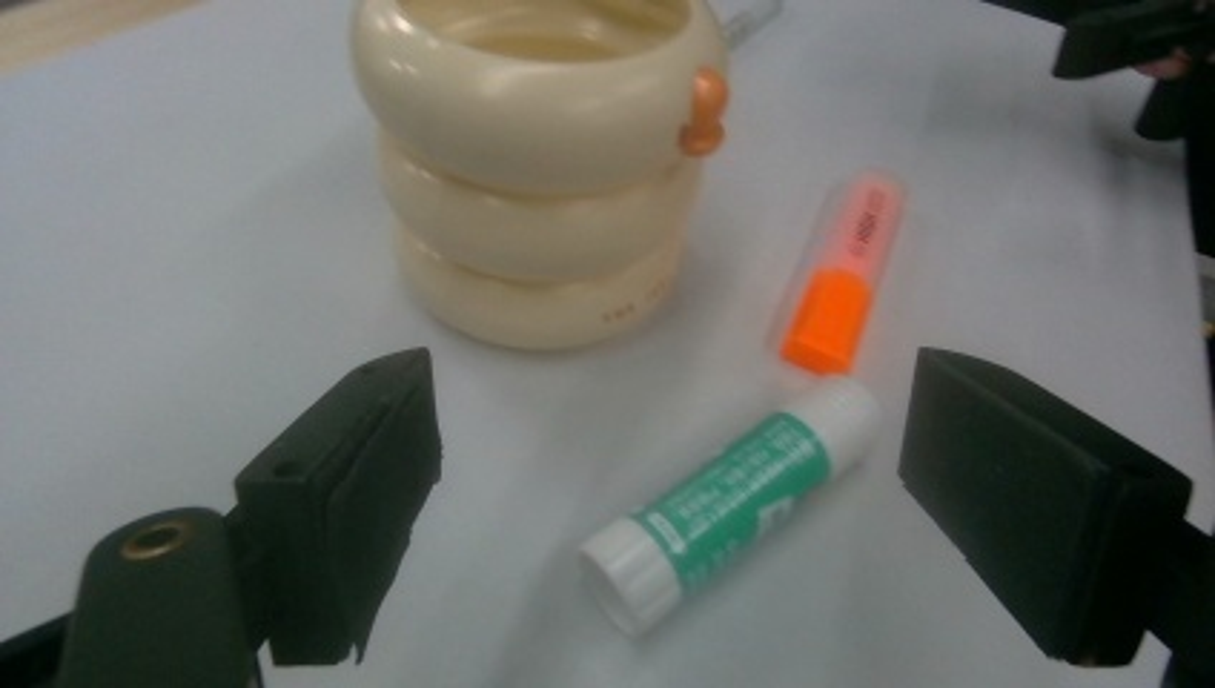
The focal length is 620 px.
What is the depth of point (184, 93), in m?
0.28
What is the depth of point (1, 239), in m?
0.21
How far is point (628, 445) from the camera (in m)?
0.20
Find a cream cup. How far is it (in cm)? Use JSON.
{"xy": [531, 159], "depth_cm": 14.4}
